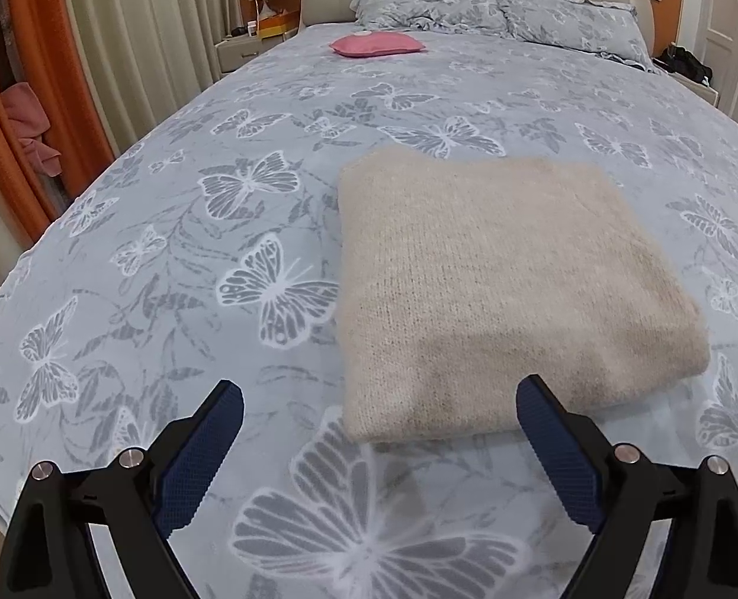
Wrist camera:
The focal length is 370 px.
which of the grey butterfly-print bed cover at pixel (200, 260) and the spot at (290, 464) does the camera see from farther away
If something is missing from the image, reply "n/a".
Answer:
grey butterfly-print bed cover at pixel (200, 260)
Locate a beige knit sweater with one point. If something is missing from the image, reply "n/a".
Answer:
(503, 282)
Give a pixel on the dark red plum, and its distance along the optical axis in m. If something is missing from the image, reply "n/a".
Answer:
n/a
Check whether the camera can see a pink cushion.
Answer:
yes
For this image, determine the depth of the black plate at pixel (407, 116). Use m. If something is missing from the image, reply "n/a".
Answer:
n/a
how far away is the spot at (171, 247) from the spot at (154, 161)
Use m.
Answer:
0.254
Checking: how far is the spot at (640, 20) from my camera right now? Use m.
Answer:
1.004
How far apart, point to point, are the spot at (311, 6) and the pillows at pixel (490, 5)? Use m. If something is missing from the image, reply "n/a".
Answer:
0.863
